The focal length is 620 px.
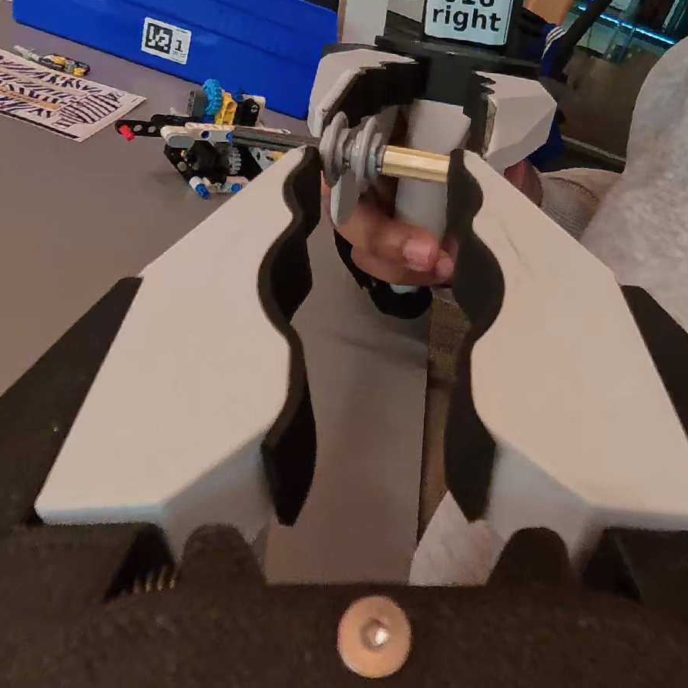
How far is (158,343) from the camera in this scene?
0.282ft

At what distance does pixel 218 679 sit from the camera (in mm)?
55

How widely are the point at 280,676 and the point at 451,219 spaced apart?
3.70 inches

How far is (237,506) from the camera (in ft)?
0.244

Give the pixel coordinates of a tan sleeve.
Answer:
[414,162]

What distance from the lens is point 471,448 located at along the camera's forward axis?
3.00 inches

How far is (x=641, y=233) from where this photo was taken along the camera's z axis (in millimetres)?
243

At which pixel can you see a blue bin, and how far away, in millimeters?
(166, 10), 487 millimeters

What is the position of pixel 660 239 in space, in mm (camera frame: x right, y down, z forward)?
(126, -43, 233)

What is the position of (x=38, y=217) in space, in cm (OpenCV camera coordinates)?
(-14.7, -6.6, 30.5)

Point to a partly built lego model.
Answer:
[218, 146]

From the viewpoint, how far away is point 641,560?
2.49 inches

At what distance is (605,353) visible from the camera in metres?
0.081

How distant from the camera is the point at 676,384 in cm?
7.7
